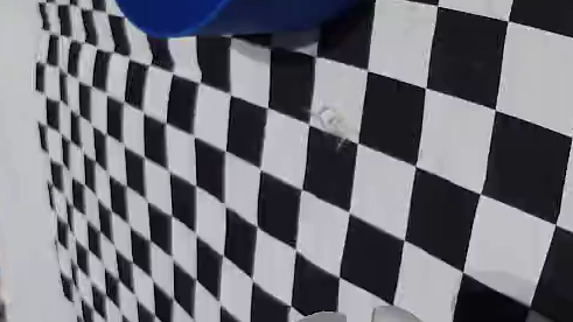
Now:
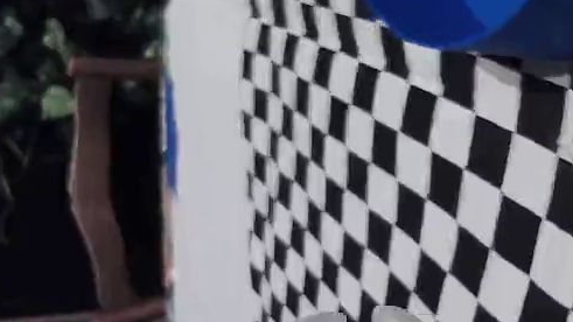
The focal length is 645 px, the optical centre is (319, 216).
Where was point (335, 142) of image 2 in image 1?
[114, 142]
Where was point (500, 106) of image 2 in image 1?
[253, 84]
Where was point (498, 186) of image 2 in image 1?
[257, 163]
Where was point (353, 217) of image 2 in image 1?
[135, 213]
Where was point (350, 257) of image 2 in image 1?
[138, 252]
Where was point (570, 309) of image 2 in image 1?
[339, 277]
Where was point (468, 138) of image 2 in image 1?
[226, 120]
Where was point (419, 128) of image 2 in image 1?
[182, 117]
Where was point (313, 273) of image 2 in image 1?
[111, 274]
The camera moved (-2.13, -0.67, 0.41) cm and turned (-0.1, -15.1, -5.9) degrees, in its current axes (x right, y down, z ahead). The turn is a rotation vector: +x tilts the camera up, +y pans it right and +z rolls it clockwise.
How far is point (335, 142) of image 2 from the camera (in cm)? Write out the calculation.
Match in image 1: (114, 142)
Lens distortion: too large to triangulate
Depth by eye: about 29.7 cm
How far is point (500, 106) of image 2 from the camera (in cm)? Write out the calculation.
Match in image 1: (253, 84)
Lens distortion: too large to triangulate
Depth by eye: about 19.4 cm
